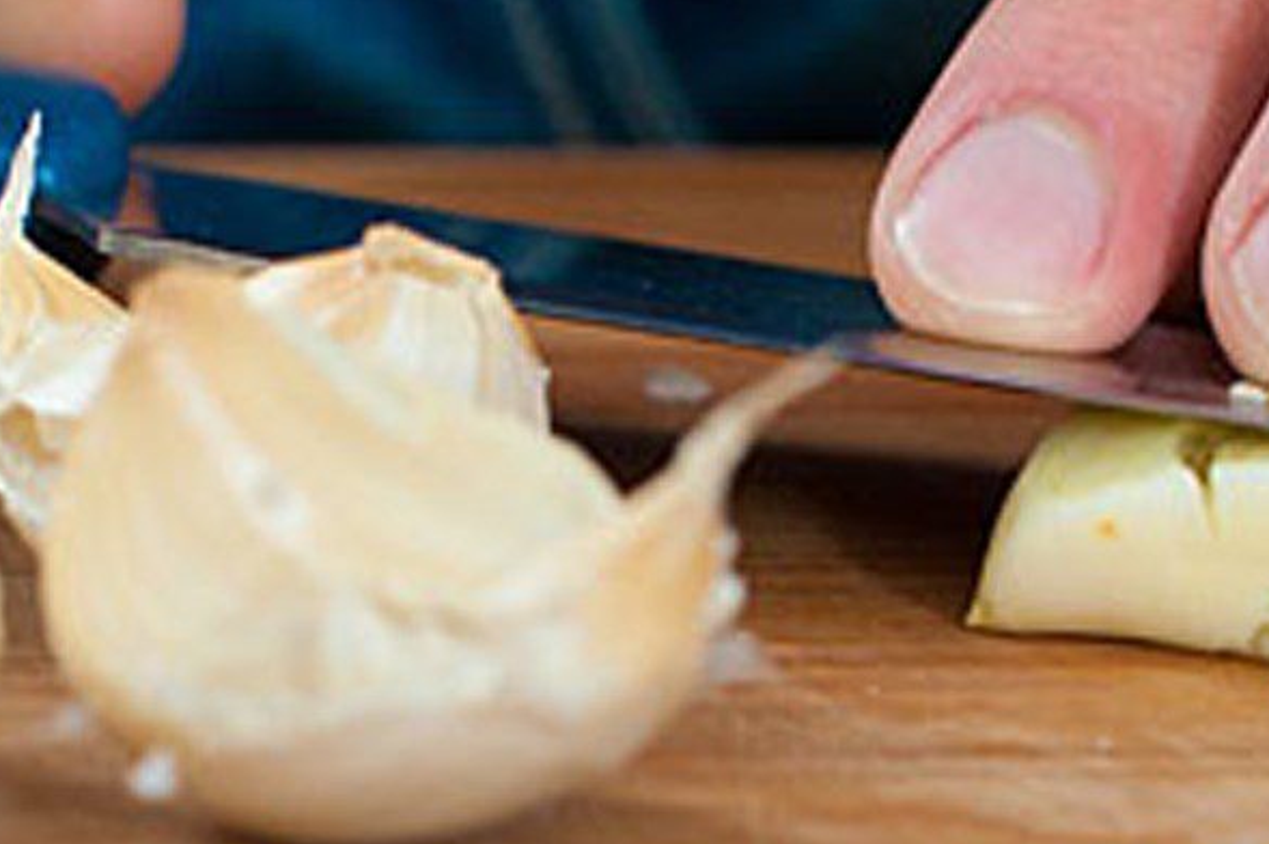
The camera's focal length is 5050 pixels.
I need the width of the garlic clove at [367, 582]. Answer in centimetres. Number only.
2.1
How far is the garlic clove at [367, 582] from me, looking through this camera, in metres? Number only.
0.220
